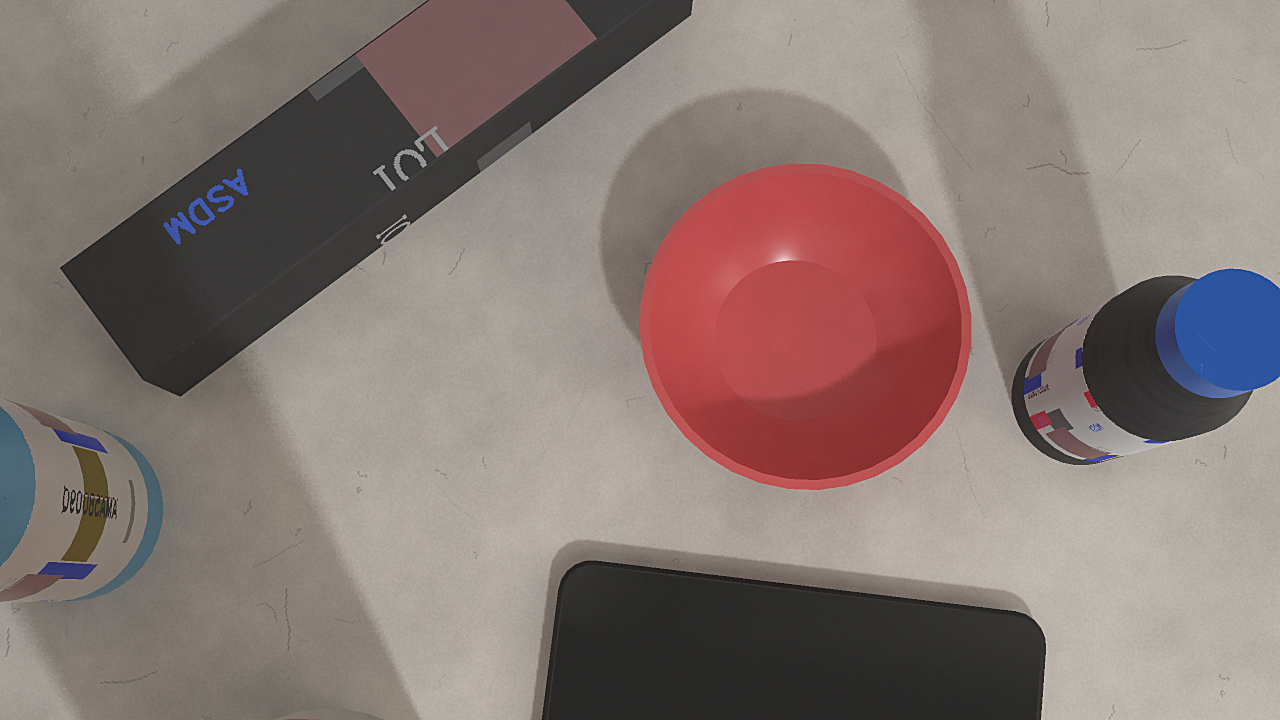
Input: Is the distance from the camera to the bottle near 1150,366 smaller than the distance from the camera to the bowl near 805,326?
[A] No
[B] Yes
Output: [B]
Input: Checking: how far is the spot at 1209,438 from my camera right now?
[A] 59.7 inches
[B] 18.3 inches
[C] 107.7 inches
[D] 33.1 inches
Output: [B]
Input: How far away does the spot at 732,203 sit from the point where this was shot?
[A] 17.8 inches
[B] 33.8 inches
Output: [A]
Input: I want to know how far the spot at 841,124 is from the camera.
[A] 39.9 inches
[B] 19.0 inches
Output: [B]
Input: How distant is the spot at 1023,378 from the bowl near 805,326?
[A] 2.8 inches
[B] 1.8 inches
Output: [A]
Input: I want to know how far the spot at 708,675 is from the camera.
[A] 17.5 inches
[B] 37.1 inches
Output: [A]
Input: Let me check the distance from the spot at 763,183 to the bottle near 1150,366.
[A] 5.4 inches
[B] 2.9 inches
Output: [A]
